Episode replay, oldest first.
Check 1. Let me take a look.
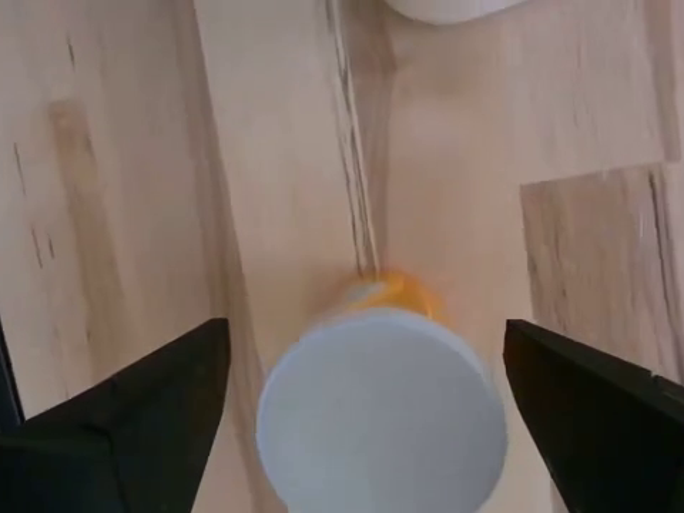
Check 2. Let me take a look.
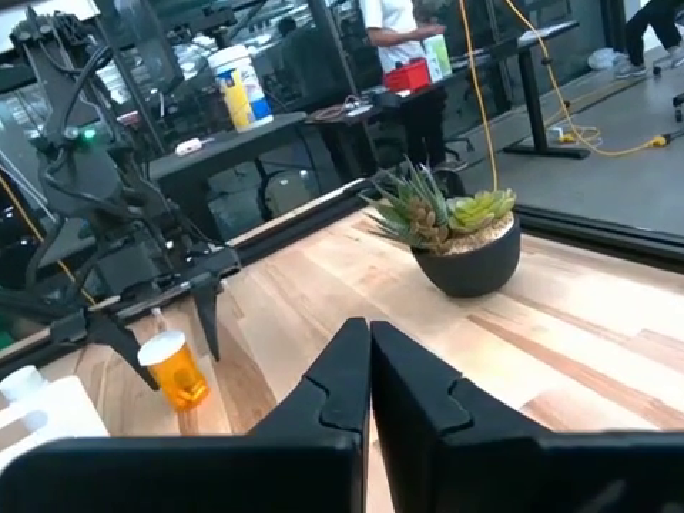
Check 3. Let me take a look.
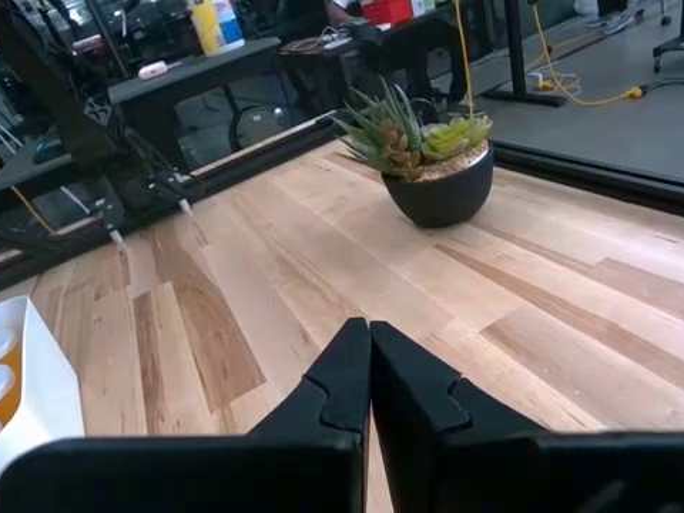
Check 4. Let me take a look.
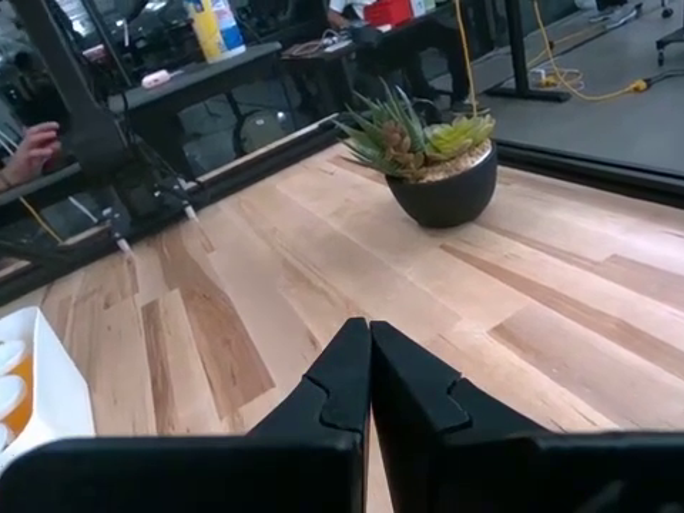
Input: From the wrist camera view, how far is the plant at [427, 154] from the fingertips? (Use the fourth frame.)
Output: 326 millimetres
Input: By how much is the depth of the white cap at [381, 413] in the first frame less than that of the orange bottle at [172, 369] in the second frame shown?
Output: 348 millimetres
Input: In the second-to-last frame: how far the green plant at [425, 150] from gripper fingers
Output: 327 millimetres
